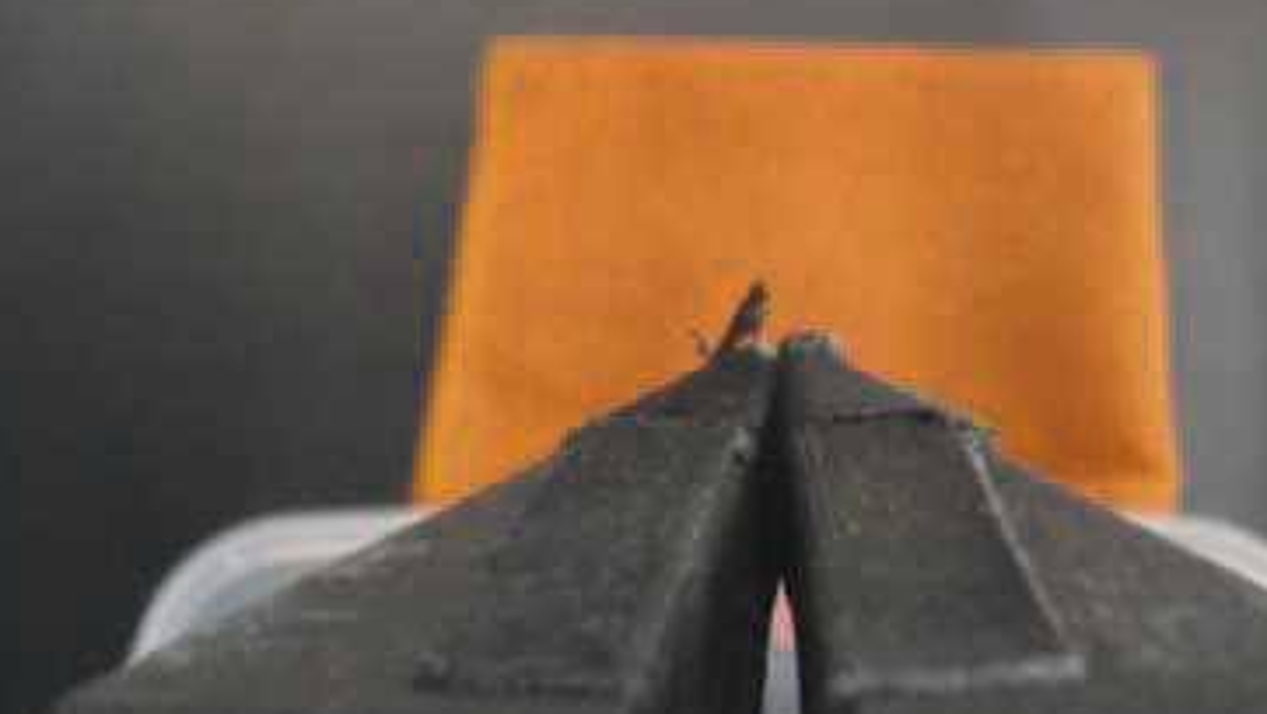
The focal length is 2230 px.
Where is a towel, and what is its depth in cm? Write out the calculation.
Location: (806, 229)
Edges: (452, 269), (1166, 280)
Size in the image = √((1166 − 452)² + (280 − 269)²) = 714 px
True size ≈ 16.4 cm
Distance from the camera = focal length × true size / size in the image = 2230 × 16.4 / 714 = 51.2 cm
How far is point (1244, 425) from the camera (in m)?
0.486
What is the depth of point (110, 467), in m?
0.489
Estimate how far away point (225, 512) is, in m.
0.483
